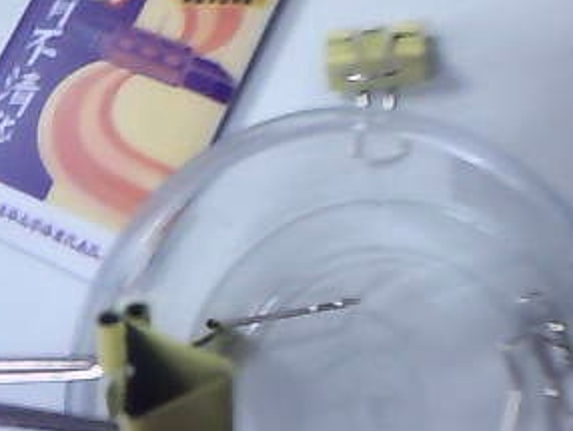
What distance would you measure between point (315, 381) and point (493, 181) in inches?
2.57

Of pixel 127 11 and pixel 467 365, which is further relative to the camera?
pixel 127 11

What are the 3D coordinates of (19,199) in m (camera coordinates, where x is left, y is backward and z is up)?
(0.071, -0.243, 0.004)

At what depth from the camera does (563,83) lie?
0.229 m

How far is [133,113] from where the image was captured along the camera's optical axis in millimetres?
242

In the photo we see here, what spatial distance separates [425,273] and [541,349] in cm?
3.1

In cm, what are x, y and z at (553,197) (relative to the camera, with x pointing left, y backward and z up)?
(-6.5, -22.2, 0.4)

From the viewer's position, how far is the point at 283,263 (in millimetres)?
230

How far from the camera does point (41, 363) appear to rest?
0.771 ft

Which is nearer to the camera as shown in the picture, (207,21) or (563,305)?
(563,305)

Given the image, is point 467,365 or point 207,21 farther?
point 207,21

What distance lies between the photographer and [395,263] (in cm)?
22.5

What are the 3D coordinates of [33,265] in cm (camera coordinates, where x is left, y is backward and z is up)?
(6.7, -24.3, -1.3)

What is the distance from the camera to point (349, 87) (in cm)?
23.7

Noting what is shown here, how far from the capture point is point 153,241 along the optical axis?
23.5 centimetres

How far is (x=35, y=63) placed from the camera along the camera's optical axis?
0.252 meters

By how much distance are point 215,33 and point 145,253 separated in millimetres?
62

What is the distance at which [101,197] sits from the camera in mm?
239

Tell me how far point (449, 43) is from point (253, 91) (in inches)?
2.11

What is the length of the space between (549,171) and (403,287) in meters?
0.046

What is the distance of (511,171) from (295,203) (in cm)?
5.4
